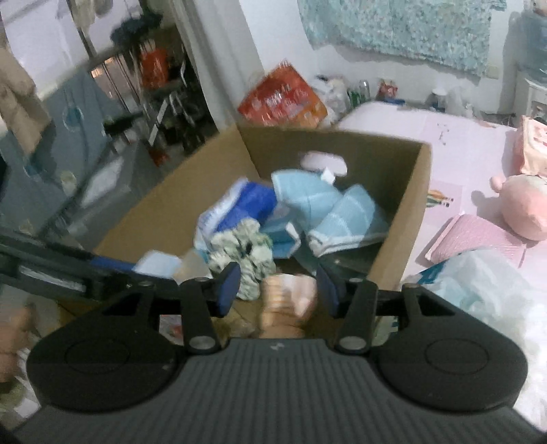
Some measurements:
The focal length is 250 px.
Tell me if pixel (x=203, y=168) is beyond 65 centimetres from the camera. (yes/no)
no
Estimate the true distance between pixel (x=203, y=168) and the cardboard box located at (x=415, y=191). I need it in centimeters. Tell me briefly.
I'd say 32.8 centimetres.
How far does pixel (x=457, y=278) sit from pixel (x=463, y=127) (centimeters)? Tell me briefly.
Looks like 51.2 centimetres.
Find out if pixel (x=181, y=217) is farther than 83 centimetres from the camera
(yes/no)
no
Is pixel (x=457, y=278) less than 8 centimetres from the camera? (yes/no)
no
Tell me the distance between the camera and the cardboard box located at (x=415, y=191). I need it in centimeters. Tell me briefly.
I'd say 20.8 centimetres.
